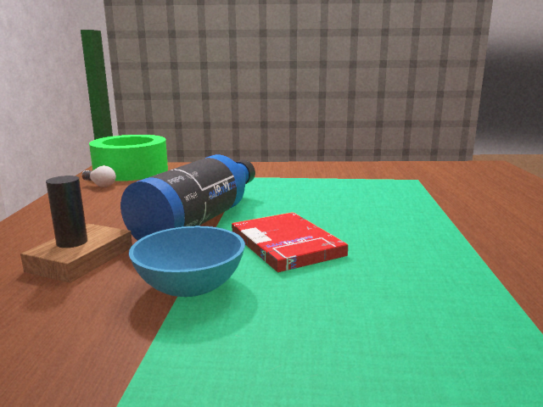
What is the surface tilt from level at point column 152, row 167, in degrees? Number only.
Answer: 90
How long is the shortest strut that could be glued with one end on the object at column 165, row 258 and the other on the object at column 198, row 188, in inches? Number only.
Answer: 0.9
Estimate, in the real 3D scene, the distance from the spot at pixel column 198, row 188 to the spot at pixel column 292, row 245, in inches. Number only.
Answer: 4.4
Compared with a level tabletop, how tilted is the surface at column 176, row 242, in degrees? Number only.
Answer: 67
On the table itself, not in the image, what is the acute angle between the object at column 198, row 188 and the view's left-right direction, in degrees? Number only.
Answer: 63
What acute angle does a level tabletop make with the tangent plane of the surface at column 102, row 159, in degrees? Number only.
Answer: 90
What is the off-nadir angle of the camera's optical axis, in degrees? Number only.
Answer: 72
